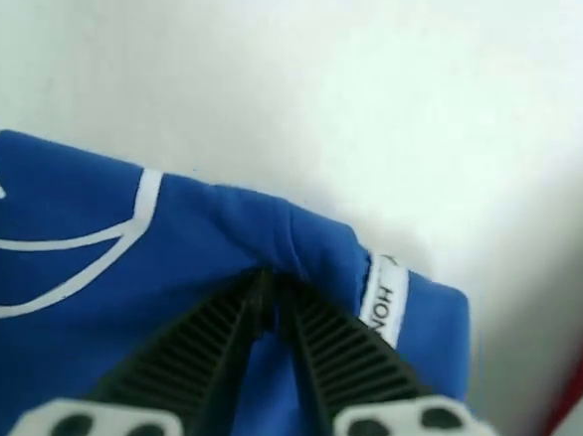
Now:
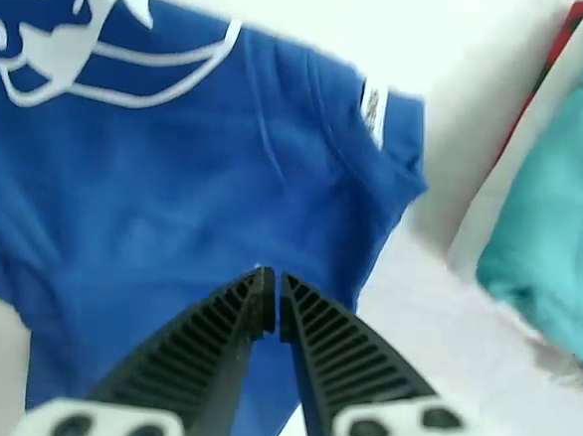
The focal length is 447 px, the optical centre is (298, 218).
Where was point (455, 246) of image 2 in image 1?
out of view
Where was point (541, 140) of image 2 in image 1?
out of view
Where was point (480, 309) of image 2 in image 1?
out of view
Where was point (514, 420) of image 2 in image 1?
out of view
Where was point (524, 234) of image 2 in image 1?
out of view
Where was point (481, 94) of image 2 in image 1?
[552, 269]
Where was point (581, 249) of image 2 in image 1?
out of view
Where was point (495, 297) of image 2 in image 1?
out of view
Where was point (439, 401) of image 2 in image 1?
on the gripper
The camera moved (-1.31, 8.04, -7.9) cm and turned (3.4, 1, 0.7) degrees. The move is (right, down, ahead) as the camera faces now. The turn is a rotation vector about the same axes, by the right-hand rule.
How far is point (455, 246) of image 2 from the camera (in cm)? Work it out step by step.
In image 1: out of view, so can't triangulate
Depth by eye: about 19.3 cm
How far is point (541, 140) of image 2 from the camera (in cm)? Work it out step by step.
In image 1: out of view, so can't triangulate
Depth by eye: about 16.2 cm
